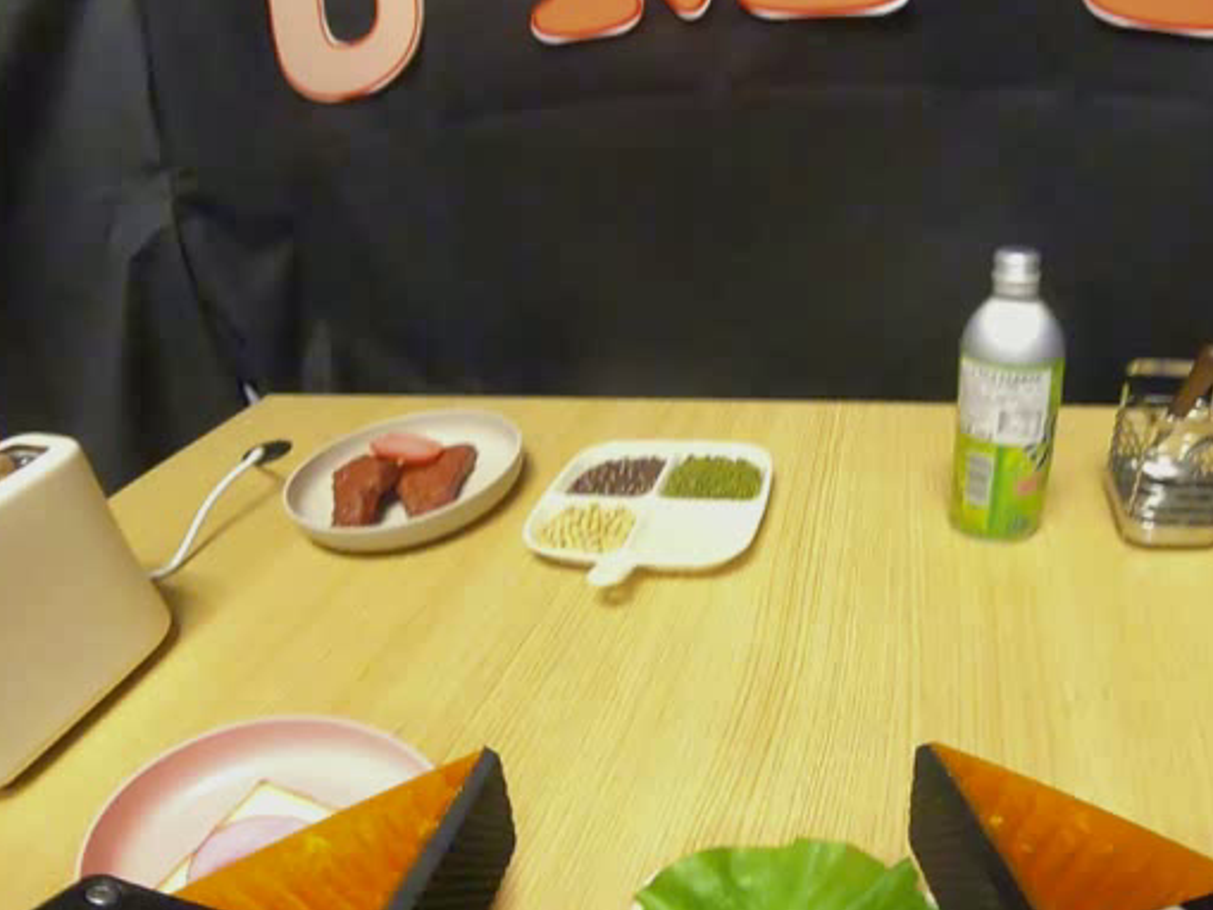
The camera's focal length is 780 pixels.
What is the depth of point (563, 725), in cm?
35.4
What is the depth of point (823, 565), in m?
0.457
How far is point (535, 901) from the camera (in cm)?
25.6
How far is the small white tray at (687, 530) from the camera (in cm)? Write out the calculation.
Real span ≈ 15.9 cm
Opposite edges: (530, 513), (763, 513)
Span in pixels = 763 - 530 = 233 px
Distance = focal length × real span / span in pixels = 780 × 15.9 / 233 = 53.2 cm
